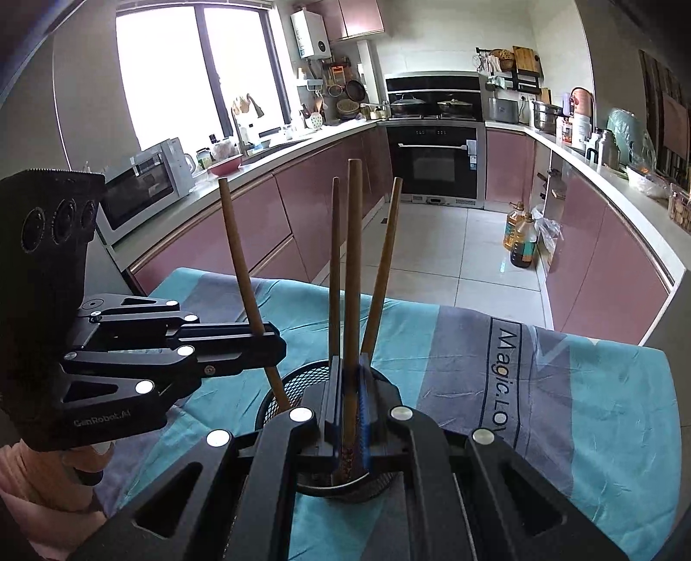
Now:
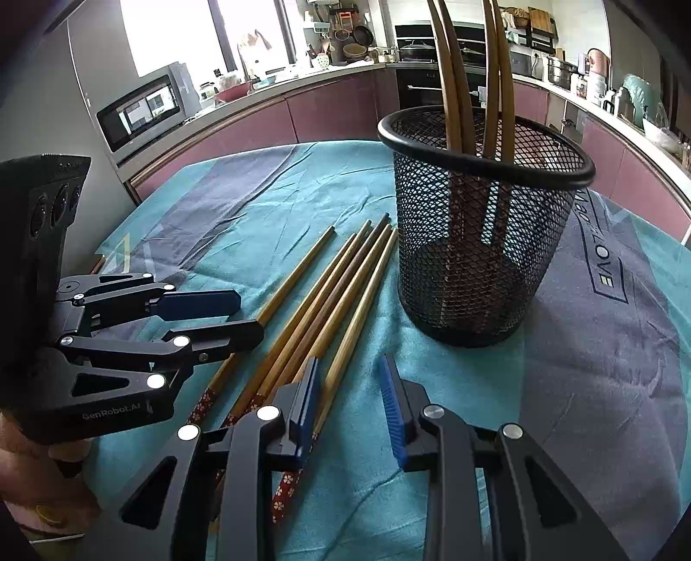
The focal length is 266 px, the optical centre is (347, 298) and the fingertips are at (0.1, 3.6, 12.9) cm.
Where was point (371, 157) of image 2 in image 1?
[318, 307]
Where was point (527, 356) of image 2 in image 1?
[384, 511]
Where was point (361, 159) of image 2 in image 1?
[309, 309]
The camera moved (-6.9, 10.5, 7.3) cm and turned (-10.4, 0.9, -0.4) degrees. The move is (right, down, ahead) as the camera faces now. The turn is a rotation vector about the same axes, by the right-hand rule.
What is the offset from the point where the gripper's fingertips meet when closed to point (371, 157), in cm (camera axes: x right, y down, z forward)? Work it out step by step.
In image 1: (318, 307)
Lens distortion: too large to triangulate
Depth ≈ 26.0 cm
Right of the camera ≈ 2.6 cm
Down from the camera ≈ -15.4 cm
From the fingertips = (right, down, depth) - fingertips = (2.6, -15.4, 26.0) - (0.1, 3.6, 12.9) = (2.5, -19.0, 13.1) cm
Between the fingers? no
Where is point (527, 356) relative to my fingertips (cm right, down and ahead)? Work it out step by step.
In image 1: (384, 511)
Lens distortion: too large to triangulate
Depth ≈ 11.2 cm
Right of the camera ≈ 9.3 cm
Down from the camera ≈ 3.0 cm
From the fingertips = (right, down, depth) - fingertips = (9.3, 3.0, 11.2) - (0.1, 3.6, 12.9) = (9.2, -0.6, -1.7) cm
Between the fingers? no
